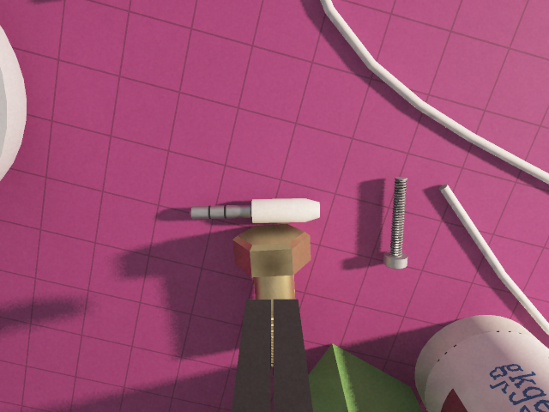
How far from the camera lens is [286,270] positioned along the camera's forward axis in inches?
6.44

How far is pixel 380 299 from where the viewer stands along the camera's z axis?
201mm

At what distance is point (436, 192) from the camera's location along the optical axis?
186 mm

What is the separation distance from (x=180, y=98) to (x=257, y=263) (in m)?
0.08

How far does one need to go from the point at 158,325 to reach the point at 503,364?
0.555 feet

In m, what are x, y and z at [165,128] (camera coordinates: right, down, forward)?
(-0.051, -0.037, 0.179)

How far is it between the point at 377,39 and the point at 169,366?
0.656ft

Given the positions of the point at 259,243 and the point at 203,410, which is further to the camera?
the point at 203,410

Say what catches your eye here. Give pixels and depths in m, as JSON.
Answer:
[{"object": "bolt", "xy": [272, 261], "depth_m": 0.162}, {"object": "plug", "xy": [262, 210], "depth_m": 0.177}]

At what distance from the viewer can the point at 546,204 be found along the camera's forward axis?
0.616 feet

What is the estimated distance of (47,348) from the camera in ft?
0.69

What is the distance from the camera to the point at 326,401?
0.18m

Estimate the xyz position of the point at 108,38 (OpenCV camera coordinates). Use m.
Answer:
(-0.074, -0.075, 0.169)

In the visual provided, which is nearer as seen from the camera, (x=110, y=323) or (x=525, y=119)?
(x=525, y=119)

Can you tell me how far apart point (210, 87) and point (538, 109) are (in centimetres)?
15.2

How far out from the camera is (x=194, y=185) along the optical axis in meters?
0.19

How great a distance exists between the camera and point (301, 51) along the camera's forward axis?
170 mm

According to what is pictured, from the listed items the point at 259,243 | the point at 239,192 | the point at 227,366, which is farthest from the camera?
the point at 227,366
